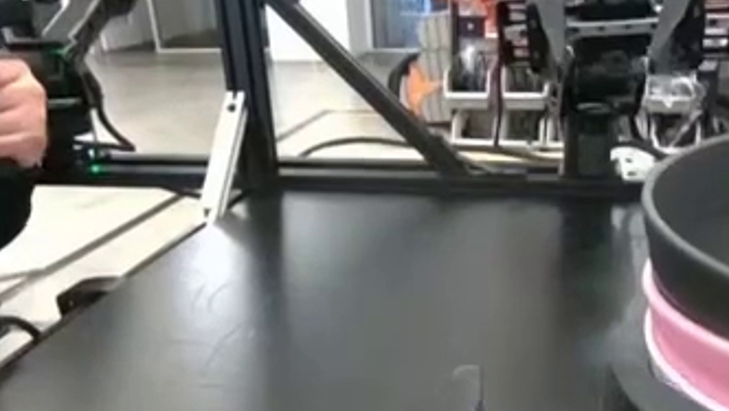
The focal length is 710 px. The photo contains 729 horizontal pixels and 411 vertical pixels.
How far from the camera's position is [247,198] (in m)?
0.782

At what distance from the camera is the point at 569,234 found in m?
0.627

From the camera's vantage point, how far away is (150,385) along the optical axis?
1.437 feet

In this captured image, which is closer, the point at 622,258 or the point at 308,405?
the point at 308,405

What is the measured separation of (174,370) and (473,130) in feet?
6.716

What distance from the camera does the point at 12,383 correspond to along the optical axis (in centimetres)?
45.4

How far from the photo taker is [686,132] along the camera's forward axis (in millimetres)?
2087

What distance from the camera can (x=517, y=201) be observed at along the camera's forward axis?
723 mm

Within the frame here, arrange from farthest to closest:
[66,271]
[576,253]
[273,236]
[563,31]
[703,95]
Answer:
1. [66,271]
2. [703,95]
3. [273,236]
4. [576,253]
5. [563,31]

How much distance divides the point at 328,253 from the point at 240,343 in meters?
0.156

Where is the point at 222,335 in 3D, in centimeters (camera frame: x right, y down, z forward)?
(-9.4, 8.8, 49.3)

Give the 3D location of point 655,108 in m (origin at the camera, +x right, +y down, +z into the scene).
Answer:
(0.878, -0.294, 2.075)

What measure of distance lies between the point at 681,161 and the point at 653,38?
0.301 meters

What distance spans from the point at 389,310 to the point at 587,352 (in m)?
0.146

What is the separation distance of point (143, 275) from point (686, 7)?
1.520 ft

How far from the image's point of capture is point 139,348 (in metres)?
0.485

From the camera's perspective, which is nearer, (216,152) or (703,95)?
(216,152)

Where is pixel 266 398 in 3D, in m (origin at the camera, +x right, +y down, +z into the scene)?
(-0.055, 0.112, 0.413)

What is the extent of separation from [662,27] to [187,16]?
5044 mm

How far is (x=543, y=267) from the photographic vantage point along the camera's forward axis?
56.2 centimetres

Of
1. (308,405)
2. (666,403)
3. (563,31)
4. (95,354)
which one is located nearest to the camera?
(666,403)

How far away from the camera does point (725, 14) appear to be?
502 mm
